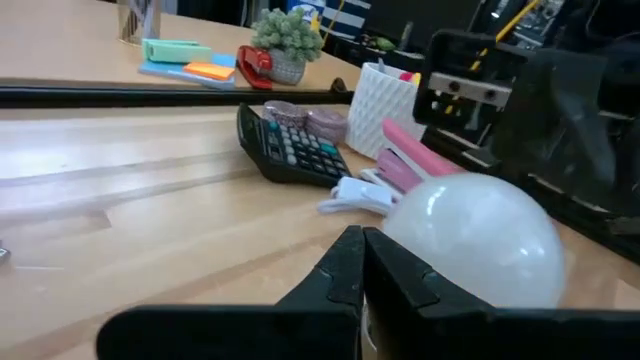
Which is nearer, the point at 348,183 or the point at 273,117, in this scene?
the point at 348,183

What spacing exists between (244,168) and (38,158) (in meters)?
0.18

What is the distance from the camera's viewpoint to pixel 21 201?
9.44 inches

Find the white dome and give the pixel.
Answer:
(480, 240)

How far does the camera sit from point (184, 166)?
33.6cm

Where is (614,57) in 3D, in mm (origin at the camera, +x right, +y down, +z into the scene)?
(135, -58, 149)

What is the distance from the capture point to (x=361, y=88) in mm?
462

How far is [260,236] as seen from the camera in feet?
0.91

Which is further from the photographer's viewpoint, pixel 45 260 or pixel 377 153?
pixel 377 153

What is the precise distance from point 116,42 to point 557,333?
2.653 ft

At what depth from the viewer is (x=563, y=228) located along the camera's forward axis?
0.45 m

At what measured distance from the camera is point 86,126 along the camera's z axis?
353mm

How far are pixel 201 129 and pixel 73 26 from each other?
19.76 inches

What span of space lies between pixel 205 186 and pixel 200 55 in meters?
0.41

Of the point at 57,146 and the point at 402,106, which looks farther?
the point at 402,106

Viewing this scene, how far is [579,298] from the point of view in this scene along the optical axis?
1.059 feet

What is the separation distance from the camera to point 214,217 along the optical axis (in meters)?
0.28

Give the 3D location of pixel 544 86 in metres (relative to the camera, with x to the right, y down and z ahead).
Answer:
(0.102, -0.045, 0.147)
